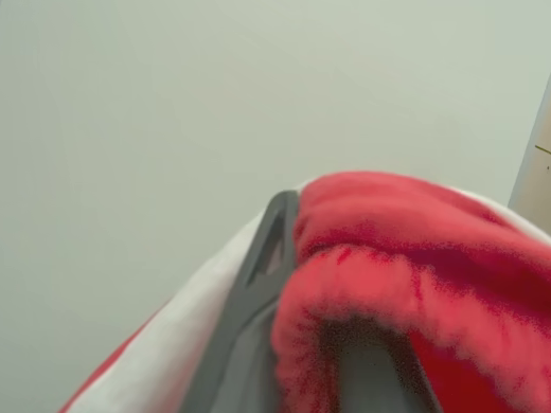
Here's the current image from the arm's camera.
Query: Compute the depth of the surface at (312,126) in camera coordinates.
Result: 80.3 cm
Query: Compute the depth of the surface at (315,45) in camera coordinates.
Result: 77.2 cm
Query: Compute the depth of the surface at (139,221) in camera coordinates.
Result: 71.0 cm
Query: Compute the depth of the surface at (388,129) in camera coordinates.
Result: 87.9 cm
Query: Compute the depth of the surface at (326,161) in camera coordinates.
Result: 82.9 cm
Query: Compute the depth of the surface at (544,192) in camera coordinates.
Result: 389.4 cm
